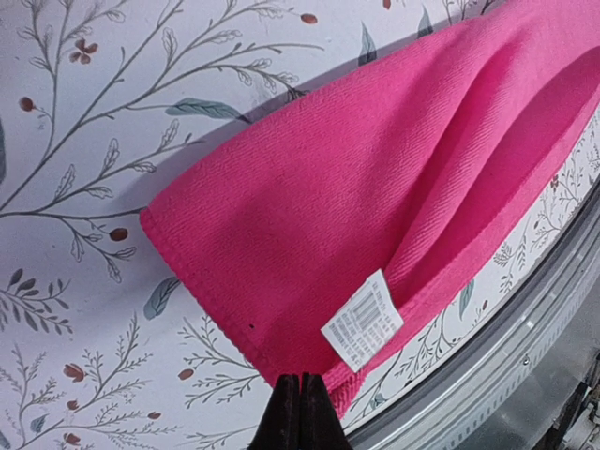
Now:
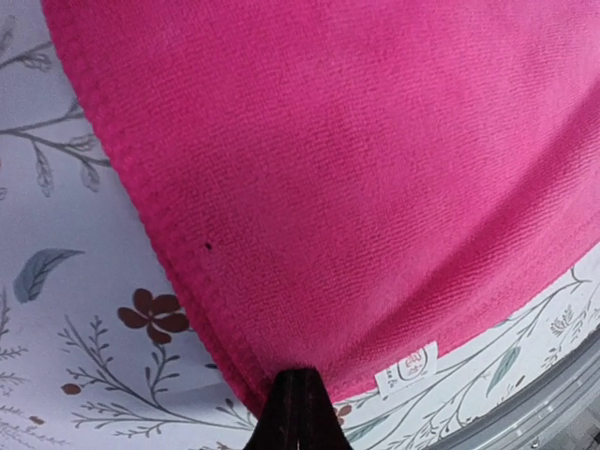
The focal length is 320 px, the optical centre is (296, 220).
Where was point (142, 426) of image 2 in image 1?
[237, 387]
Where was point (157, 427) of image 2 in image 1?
[247, 385]
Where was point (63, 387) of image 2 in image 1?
[179, 375]
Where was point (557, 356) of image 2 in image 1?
[511, 282]
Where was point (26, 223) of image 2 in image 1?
[153, 265]
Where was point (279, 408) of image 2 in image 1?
on the gripper
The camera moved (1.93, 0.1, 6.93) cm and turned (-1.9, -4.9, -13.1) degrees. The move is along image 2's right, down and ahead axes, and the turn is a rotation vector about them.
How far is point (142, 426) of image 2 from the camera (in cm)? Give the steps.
In image 1: (237, 387)
Lens distortion: too large to triangulate
Estimated depth ≈ 9.2 cm
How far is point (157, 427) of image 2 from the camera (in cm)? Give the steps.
In image 1: (247, 385)
Lens distortion: too large to triangulate
Estimated depth ≈ 9.3 cm
